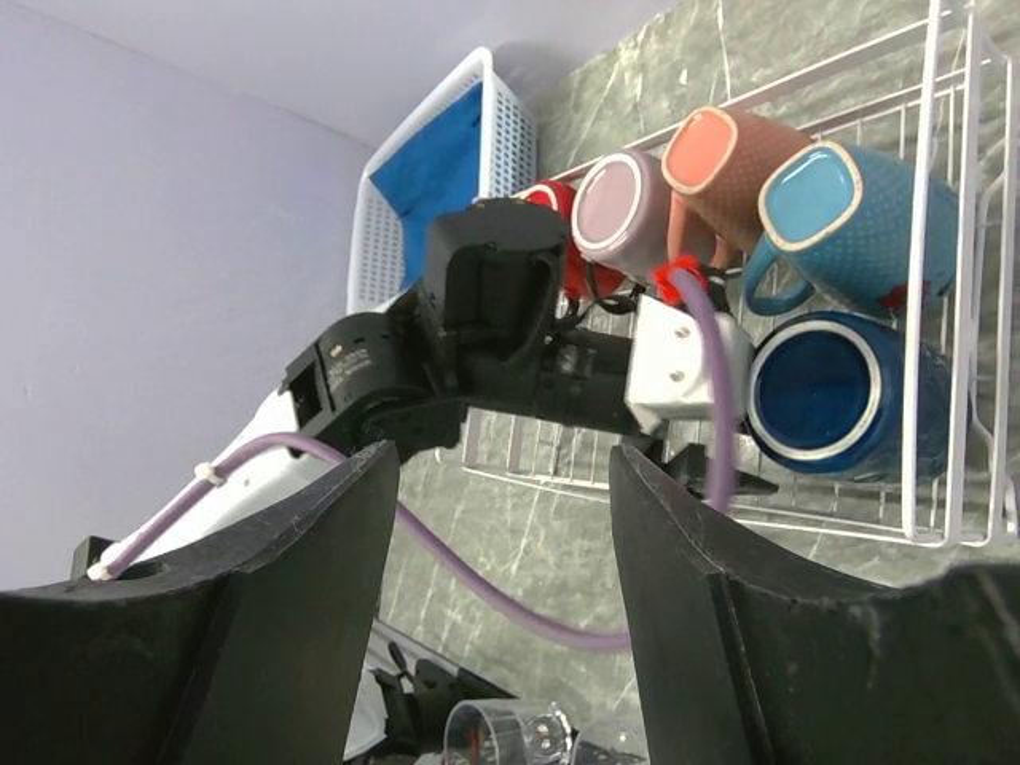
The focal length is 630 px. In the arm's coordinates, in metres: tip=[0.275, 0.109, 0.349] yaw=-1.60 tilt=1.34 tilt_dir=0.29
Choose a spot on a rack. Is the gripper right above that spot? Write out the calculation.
Rack: pixel (972, 88)
Spot straight below the gripper: (1000, 525)
Error right in the image ≈ 0.038 m (measured parallel to the ground, though from here the point appears left of the landing spot)
Error up in the image ≈ 0.258 m
Image right, in the arm's axes = (cos(yaw), sin(yaw)) = (cos(-1.60), sin(-1.60)) = (-0.029, -1.000)
Image up, in the arm's axes = (-sin(yaw), cos(yaw)) = (1.000, -0.029)
Move = error right * image right + error up * image up = 0.038 * (-0.029, -1.000) + 0.258 * (1.000, -0.029) = (0.257, -0.045) m
Goal = tip + move = (0.275, 0.109) + (0.257, -0.045) = (0.532, 0.064) m
Distance to move = sqrt(0.257^2 + (-0.045)^2) = 0.261 m
Lined up (within 0.02 m)? 0.261 >= 0.02, so no
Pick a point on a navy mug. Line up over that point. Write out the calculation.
Navy mug: pixel (826, 370)
Spot straight below the gripper: (1000, 525)
Error right in the image ≈ -0.027 m
Error up in the image ≈ 0.073 m
Image right, in the arm's axes = (cos(yaw), sin(yaw)) = (cos(-1.60), sin(-1.60)) = (-0.029, -1.000)
Image up, in the arm's axes = (-sin(yaw), cos(yaw)) = (1.000, -0.029)
Move = error right * image right + error up * image up = -0.027 * (-0.029, -1.000) + 0.073 * (1.000, -0.029) = (0.074, 0.025) m
Goal = tip + move = (0.275, 0.109) + (0.074, 0.025) = (0.349, 0.134) m
Distance to move = sqrt(0.074^2 + 0.025^2) = 0.078 m
Lined up before moving (within 0.02 m)? 0.078 >= 0.02, so no
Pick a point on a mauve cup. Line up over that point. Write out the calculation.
Mauve cup: pixel (622, 207)
Spot straight below the gripper: (1000, 525)
Error right in the image ≈ -0.143 m
Error up in the image ≈ 0.219 m
Image right, in the arm's axes = (cos(yaw), sin(yaw)) = (cos(-1.60), sin(-1.60)) = (-0.029, -1.000)
Image up, in the arm's axes = (-sin(yaw), cos(yaw)) = (1.000, -0.029)
Move = error right * image right + error up * image up = -0.143 * (-0.029, -1.000) + 0.219 * (1.000, -0.029) = (0.223, 0.137) m
Goal = tip + move = (0.275, 0.109) + (0.223, 0.137) = (0.498, 0.246) m
Distance to move = sqrt(0.223^2 + 0.137^2) = 0.262 m
Lined up before moving (within 0.02 m)? 0.262 >= 0.02, so no
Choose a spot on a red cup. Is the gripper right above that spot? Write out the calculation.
Red cup: pixel (576, 286)
Spot straight below the gripper: (1000, 525)
Error right in the image ≈ -0.245 m
Error up in the image ≈ 0.212 m
Image right, in the arm's axes = (cos(yaw), sin(yaw)) = (cos(-1.60), sin(-1.60)) = (-0.029, -1.000)
Image up, in the arm's axes = (-sin(yaw), cos(yaw)) = (1.000, -0.029)
Move = error right * image right + error up * image up = -0.245 * (-0.029, -1.000) + 0.212 * (1.000, -0.029) = (0.219, 0.239) m
Goal = tip + move = (0.275, 0.109) + (0.219, 0.239) = (0.494, 0.348) m
Distance to move = sqrt(0.219^2 + 0.239^2) = 0.324 m
Lined up (within 0.02 m)? 0.324 >= 0.02, so no
